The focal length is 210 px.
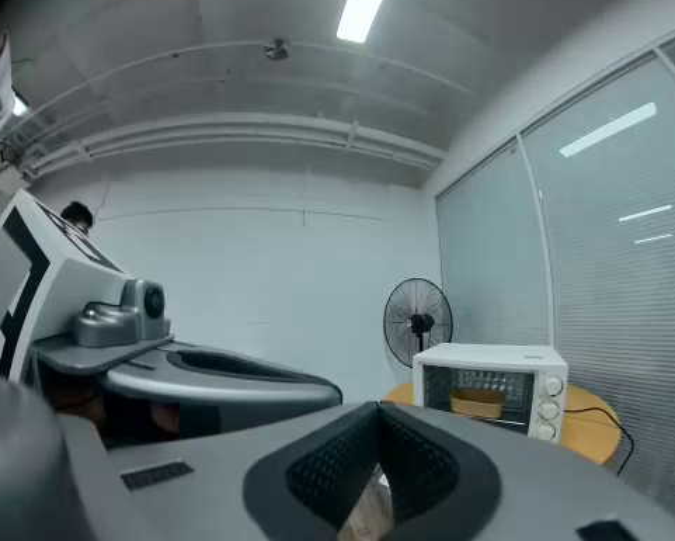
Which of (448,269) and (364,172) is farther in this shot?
(364,172)

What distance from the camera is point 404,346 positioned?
191.4 cm

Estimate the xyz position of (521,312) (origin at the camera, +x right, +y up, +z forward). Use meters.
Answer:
(1.133, -0.235, 0.988)

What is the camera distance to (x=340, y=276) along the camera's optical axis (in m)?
2.029

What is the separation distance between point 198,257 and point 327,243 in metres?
1.219

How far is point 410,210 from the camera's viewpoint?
7.434ft

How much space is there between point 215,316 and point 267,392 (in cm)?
206.9

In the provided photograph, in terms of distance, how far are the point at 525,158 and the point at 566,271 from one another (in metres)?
0.795

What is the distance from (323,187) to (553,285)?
6.930 ft

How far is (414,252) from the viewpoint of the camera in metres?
2.168

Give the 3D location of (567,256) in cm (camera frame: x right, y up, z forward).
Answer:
(118.0, 12.5, 71.6)

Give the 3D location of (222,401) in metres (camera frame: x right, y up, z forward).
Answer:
(-0.047, -0.048, 0.070)

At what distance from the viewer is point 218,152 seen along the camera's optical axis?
82.59 inches

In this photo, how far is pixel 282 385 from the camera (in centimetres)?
8.8

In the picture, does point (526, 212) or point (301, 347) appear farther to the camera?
point (301, 347)

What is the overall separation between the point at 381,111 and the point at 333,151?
661 millimetres

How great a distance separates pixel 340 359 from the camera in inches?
74.39

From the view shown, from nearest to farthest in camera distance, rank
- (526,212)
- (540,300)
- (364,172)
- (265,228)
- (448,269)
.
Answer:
1. (540,300)
2. (526,212)
3. (448,269)
4. (265,228)
5. (364,172)

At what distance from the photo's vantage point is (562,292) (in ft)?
2.403

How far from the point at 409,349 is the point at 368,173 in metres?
1.935

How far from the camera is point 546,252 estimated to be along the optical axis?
846 mm

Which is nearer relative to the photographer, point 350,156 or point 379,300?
point 379,300

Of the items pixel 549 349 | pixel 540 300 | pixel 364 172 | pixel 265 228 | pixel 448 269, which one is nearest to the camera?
pixel 549 349
